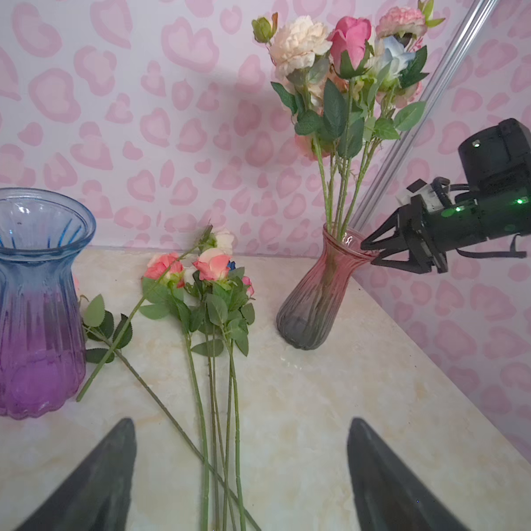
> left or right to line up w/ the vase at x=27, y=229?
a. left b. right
a
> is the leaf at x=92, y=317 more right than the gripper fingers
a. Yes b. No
b
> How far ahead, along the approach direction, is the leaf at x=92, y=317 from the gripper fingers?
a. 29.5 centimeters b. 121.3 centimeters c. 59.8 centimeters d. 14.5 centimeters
a
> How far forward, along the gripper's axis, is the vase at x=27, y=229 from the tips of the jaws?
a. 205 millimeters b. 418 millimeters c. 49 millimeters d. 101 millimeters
a
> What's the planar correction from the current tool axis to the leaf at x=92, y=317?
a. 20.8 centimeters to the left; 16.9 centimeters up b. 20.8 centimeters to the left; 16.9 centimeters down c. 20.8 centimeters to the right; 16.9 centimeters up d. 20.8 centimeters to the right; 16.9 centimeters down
b
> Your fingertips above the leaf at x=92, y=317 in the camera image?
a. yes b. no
b
